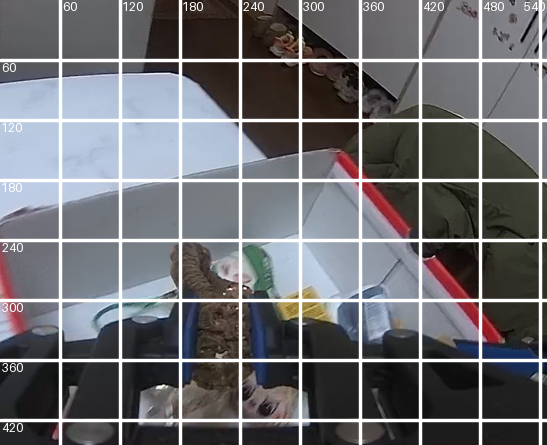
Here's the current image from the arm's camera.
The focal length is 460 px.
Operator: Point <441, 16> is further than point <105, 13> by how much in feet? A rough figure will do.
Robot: Roughly 2 feet.
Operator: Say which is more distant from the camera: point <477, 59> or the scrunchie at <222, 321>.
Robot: Point <477, 59>.
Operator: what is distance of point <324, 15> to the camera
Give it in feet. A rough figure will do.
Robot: Roughly 7 feet.
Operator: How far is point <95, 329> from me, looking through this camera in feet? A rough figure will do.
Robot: Roughly 1 foot.
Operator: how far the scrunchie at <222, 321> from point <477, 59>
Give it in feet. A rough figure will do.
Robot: Roughly 6 feet.
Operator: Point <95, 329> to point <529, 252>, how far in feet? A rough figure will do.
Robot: Roughly 2 feet.
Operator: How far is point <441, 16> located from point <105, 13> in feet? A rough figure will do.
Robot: Roughly 5 feet.
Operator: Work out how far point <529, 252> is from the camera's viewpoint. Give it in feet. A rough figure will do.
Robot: Roughly 2 feet.
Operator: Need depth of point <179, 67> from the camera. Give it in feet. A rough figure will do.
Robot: Roughly 7 feet.
